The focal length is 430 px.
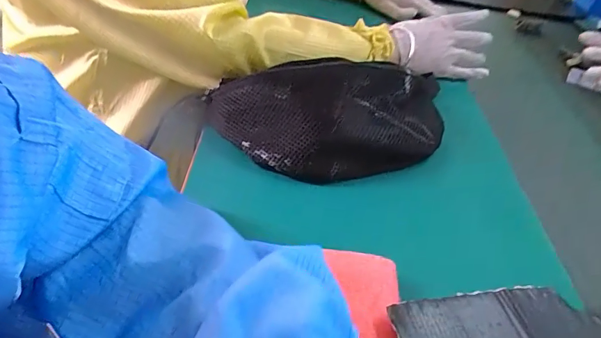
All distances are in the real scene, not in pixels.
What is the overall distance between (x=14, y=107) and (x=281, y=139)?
0.250 metres

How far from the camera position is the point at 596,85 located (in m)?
0.702

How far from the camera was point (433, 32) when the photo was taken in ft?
1.989

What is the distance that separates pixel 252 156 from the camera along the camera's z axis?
432mm

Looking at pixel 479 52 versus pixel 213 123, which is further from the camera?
pixel 479 52

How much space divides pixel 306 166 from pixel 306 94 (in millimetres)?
72

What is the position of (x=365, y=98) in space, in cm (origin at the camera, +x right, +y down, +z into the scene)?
(6.8, -7.4, 44.7)

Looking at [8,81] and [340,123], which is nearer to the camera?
[8,81]

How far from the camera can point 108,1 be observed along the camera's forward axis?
47.5cm

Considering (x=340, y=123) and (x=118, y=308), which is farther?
(x=340, y=123)

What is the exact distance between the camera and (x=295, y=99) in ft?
1.395

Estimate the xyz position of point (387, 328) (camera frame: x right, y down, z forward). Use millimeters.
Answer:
(60, 110, 295)

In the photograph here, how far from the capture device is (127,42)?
532 millimetres

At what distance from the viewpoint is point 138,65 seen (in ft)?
1.916

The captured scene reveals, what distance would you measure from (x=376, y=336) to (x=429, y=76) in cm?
40.8

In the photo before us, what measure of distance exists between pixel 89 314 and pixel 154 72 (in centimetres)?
40.9

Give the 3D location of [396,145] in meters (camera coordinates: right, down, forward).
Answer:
(0.102, -0.026, 0.458)

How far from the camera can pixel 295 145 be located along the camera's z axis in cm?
42.3

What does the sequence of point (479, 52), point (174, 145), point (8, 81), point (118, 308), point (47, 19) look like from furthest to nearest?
point (479, 52) → point (47, 19) → point (174, 145) → point (118, 308) → point (8, 81)

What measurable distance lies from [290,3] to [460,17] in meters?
0.350

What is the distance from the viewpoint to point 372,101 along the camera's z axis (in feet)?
1.479

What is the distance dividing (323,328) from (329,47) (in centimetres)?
42.2

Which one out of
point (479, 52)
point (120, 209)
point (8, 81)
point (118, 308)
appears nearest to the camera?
point (8, 81)
